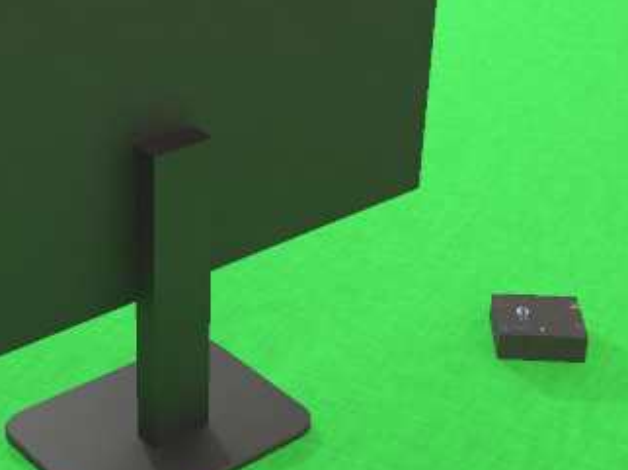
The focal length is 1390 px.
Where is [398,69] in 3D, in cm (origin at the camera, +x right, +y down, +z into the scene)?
(7.4, -14.4, 120.0)

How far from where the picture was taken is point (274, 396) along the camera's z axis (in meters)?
1.22

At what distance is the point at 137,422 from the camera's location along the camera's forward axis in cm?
115.6

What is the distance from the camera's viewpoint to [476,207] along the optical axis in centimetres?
155.8

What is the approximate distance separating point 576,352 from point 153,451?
411mm

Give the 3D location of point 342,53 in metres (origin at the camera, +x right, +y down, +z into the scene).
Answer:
(0.023, -0.150, 1.143)

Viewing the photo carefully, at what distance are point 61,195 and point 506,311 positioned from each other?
494 mm

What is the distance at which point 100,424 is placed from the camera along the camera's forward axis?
1.17 metres

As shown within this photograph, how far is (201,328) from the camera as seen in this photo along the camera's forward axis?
3.690ft

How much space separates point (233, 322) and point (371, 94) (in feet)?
0.92

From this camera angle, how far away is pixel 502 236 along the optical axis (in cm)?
150.3

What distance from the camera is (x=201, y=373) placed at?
45.16 inches

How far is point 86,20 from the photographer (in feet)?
3.13

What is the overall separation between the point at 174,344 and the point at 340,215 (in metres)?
0.21
